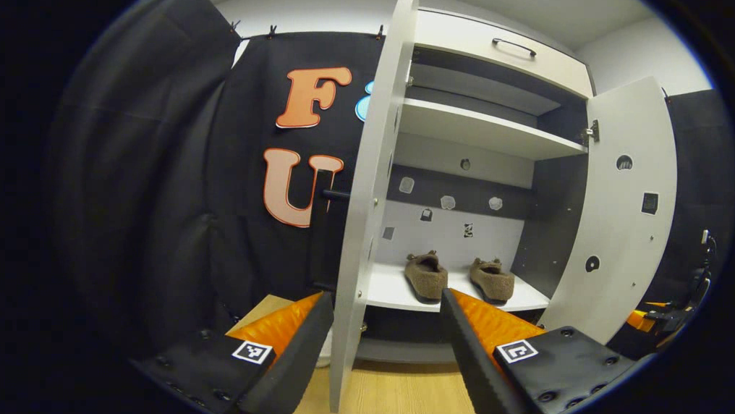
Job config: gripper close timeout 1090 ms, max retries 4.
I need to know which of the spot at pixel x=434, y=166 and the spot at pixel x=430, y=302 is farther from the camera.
The spot at pixel x=434, y=166

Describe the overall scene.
A fisheye view shows an open white and grey cabinet with a pair of brown shoes on a lower shelf. Black fabric with large orange letters hangs to the left. Gripper fingers with orange pads and square markers are at the bottom of the frame.

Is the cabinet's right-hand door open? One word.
Yes

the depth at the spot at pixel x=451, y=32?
0.403 m

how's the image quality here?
Well lit and reasonably sharp, with strong fisheye distortion and dark corners.

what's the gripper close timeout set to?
1090 ms

